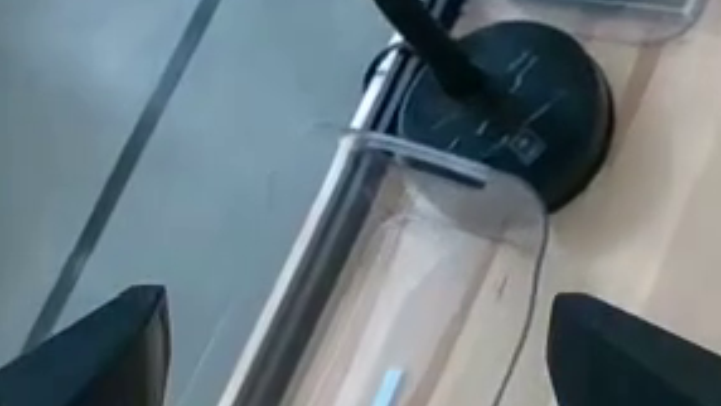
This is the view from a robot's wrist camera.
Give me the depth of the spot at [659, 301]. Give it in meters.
That's 0.44 meters.

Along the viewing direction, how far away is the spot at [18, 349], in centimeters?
Maybe 202 centimeters.

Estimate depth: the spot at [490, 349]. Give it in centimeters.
That's 48 centimeters.

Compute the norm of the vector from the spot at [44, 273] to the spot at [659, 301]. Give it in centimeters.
They're about 192 centimeters apart.

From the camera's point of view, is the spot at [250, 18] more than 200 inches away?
No.

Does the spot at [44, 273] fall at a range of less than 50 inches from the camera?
No.

